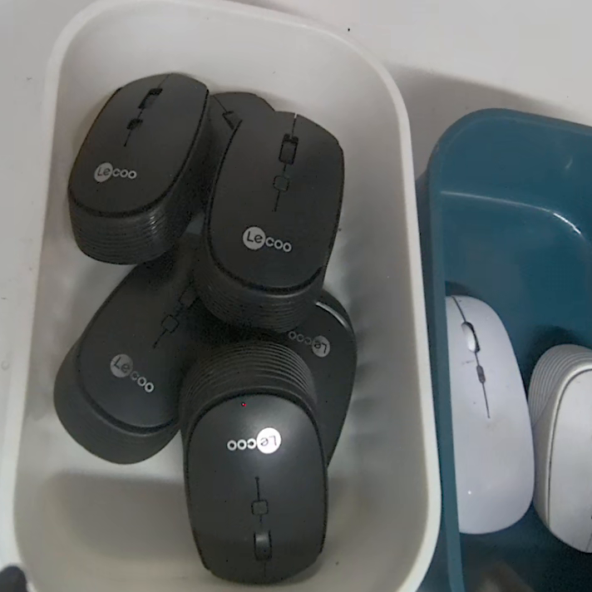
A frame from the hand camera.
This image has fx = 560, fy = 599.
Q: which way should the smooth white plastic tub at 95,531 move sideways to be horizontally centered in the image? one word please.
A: Right.
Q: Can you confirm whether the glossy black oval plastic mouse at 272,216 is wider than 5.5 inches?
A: No.
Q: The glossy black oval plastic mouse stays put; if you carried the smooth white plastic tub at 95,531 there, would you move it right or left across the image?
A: Right.
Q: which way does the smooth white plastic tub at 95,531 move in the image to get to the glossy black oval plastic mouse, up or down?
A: Up.
